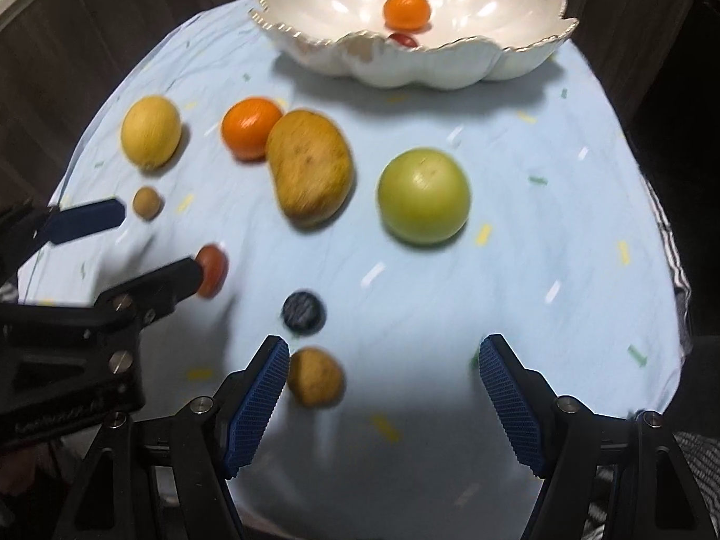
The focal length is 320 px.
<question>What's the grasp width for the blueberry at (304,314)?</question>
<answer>2.1 cm</answer>
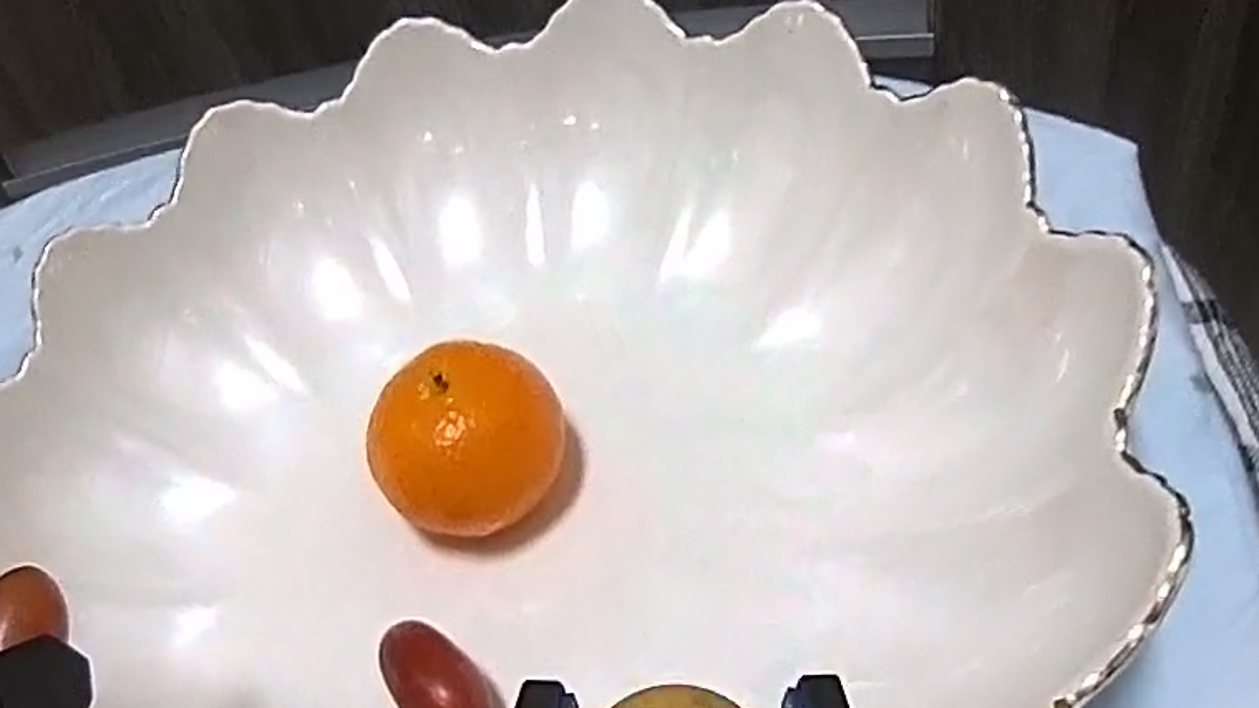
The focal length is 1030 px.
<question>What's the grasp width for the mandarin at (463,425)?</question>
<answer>4.6 cm</answer>
